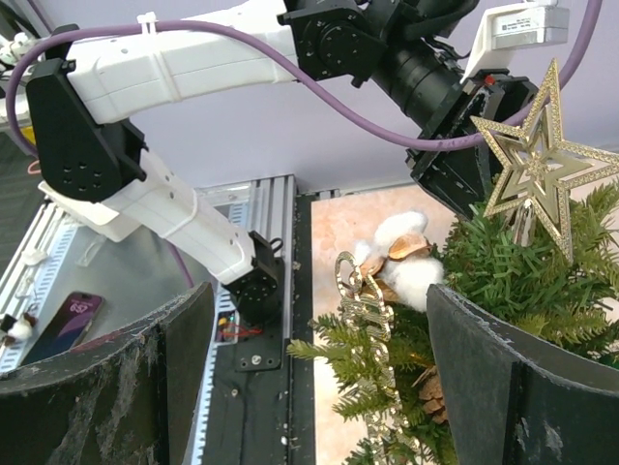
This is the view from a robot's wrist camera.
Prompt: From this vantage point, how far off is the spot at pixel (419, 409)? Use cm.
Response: 24.4 cm.

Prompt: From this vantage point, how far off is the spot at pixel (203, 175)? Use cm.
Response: 88.0 cm.

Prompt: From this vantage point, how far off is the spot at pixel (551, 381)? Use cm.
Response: 6.6 cm.

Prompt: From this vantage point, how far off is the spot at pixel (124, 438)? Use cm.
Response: 8.4 cm.

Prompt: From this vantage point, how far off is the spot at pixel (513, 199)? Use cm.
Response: 22.1 cm.

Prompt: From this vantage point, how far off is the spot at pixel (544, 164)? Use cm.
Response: 19.4 cm.

